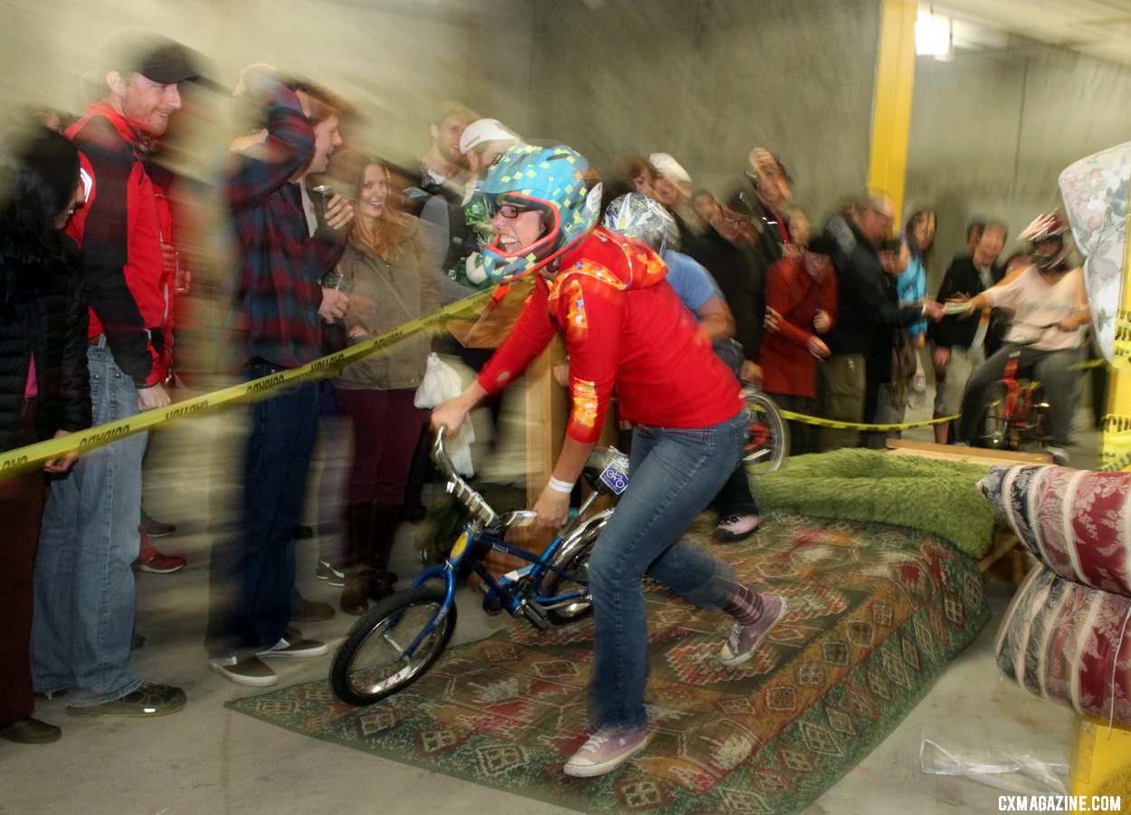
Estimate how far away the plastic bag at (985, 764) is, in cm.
257.4
